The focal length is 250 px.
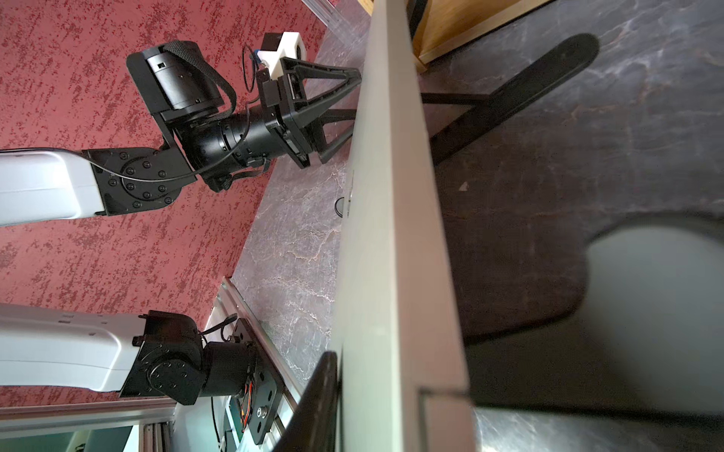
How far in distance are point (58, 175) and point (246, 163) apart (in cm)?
15.2

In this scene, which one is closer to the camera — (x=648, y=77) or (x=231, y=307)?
(x=648, y=77)

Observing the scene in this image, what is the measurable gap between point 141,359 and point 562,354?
0.375 meters

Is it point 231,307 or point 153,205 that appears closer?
point 153,205

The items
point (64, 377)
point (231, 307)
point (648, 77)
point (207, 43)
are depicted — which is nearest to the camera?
point (648, 77)

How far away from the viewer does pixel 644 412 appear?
0.370 ft

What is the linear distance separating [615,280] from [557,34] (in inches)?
7.06

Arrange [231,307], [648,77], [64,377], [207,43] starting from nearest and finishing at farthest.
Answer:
[648,77] < [64,377] < [231,307] < [207,43]

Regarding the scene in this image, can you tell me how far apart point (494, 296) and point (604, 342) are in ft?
0.181

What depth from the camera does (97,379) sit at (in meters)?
0.256

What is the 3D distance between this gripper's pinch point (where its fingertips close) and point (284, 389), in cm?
27.1

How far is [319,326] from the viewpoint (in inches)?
11.84

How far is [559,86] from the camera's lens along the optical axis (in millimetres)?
184

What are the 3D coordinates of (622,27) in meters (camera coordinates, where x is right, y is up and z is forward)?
(0.174, 0.120, 0.166)

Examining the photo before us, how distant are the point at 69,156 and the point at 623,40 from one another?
0.429m

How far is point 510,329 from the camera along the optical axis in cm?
15.9

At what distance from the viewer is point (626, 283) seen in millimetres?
129

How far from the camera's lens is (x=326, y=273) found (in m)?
0.323

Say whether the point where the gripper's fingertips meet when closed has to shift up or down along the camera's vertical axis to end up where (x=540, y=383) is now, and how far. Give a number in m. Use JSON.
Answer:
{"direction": "down", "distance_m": 0.033}

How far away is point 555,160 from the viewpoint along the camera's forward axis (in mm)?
171

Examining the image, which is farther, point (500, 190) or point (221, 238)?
point (221, 238)

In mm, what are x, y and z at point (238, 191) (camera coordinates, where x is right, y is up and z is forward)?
(-303, 74, 646)

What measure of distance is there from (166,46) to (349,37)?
37.6 cm

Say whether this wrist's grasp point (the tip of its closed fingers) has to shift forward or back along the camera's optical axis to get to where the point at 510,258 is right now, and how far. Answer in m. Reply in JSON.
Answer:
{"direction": "forward", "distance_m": 0.077}

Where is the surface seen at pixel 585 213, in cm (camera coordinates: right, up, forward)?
(13.5, 0.5, 15.0)

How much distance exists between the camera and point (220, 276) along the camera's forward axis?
0.644m

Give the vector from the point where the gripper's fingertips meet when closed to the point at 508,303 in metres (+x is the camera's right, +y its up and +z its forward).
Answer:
(0.098, 0.002, 0.069)
